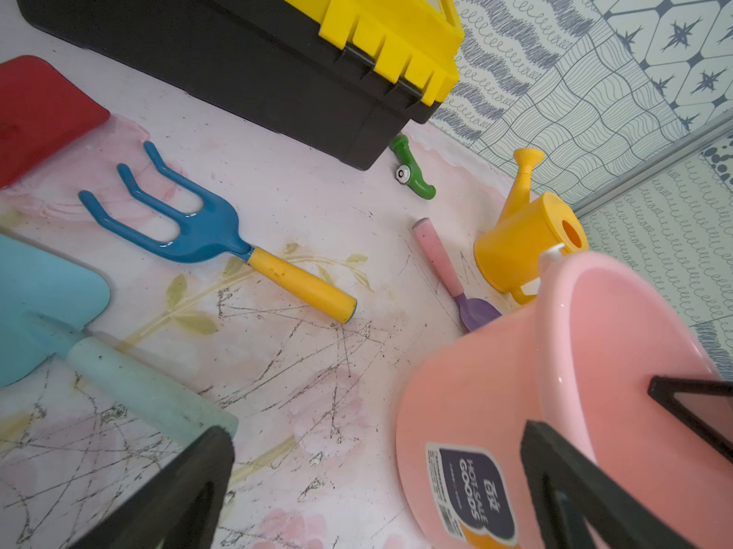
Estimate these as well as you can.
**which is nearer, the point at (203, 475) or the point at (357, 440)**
point at (203, 475)

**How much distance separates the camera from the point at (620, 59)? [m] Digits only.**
0.512

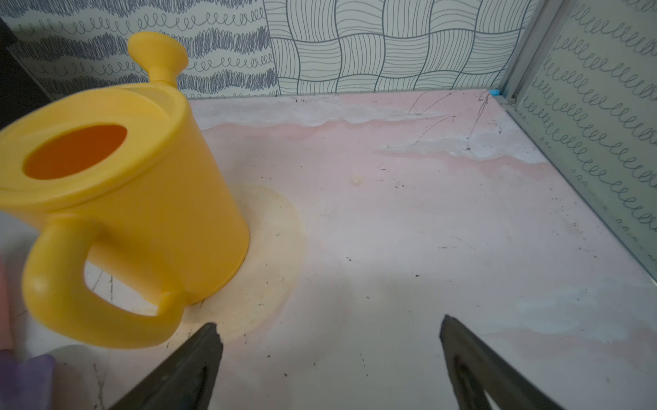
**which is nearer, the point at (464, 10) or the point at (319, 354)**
point at (319, 354)

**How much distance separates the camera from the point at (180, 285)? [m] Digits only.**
0.161

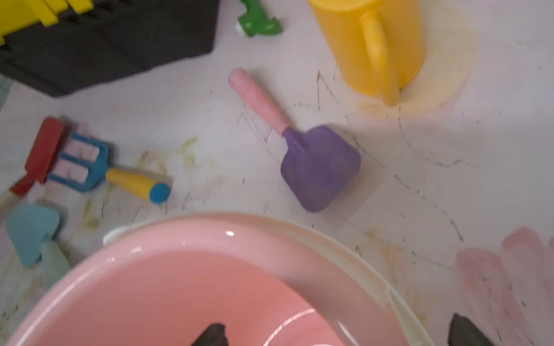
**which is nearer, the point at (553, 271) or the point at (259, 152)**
point at (553, 271)

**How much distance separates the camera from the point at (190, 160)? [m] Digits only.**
0.417

